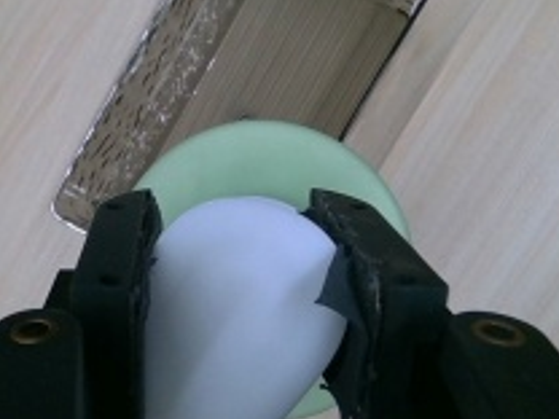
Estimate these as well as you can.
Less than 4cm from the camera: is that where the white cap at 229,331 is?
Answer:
no
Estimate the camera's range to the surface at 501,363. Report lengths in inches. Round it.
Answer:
The surface at 501,363 sits about 3in away.
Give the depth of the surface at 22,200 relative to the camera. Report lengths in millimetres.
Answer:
I'd estimate 469mm.
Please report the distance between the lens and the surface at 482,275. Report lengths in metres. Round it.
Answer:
Maybe 0.45m.
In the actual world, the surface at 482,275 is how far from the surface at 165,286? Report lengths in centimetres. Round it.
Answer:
My estimate is 39cm.
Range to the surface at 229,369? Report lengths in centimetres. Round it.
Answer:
9cm or so.
